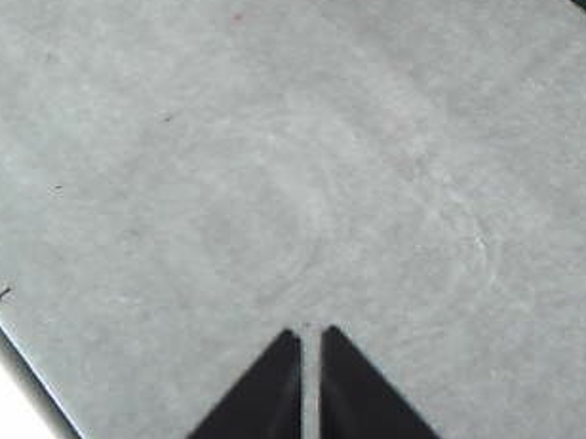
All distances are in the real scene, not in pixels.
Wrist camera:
Straight-line distance, pixel 463,171 to pixel 394,246: 37 mm.
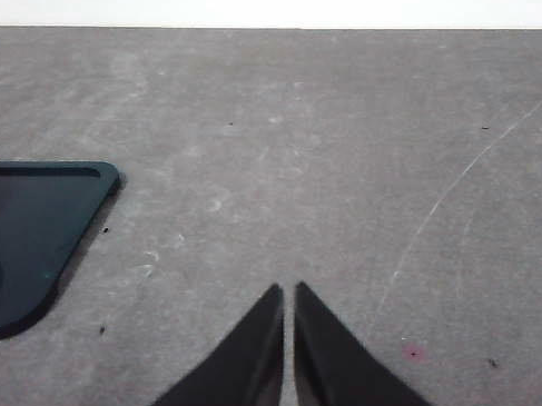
Straight-line distance, pixel 284,127 to pixel 50,191: 192 mm.
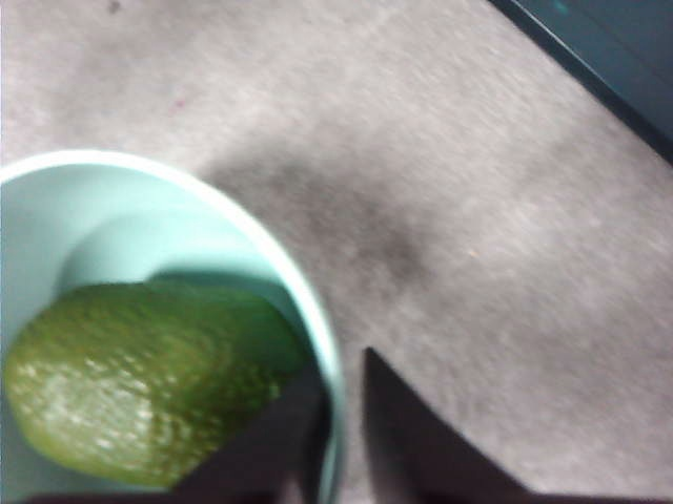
Straight-line distance, the avocado @ 137,399 to pixel 442,322: 87 mm.
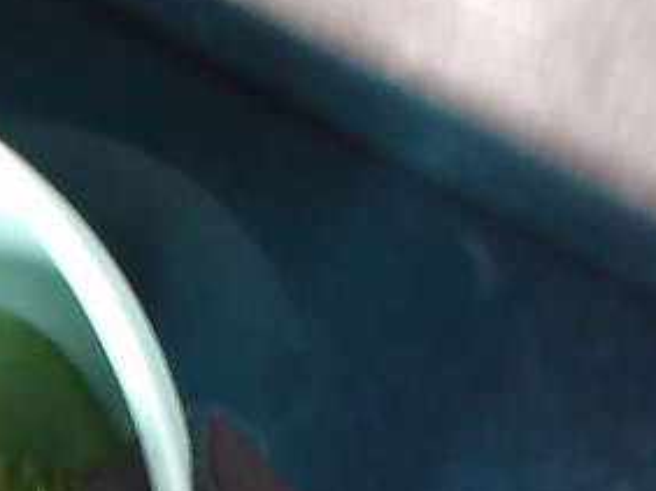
Straight-line distance, pixel 603,208 to pixel 468,240: 19 mm.
